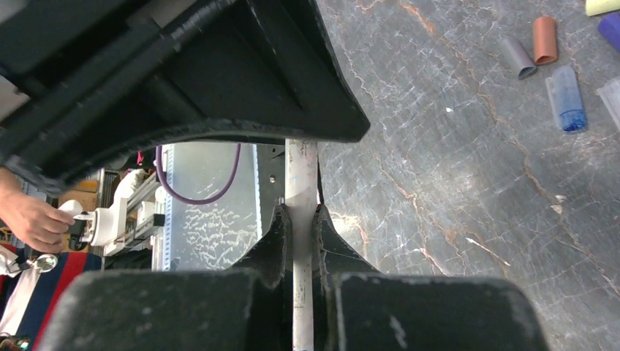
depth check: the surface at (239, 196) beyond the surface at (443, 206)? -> yes
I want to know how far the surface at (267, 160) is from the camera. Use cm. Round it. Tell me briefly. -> Roughly 46 cm.
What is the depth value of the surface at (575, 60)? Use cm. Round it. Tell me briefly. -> Somewhere near 21 cm.
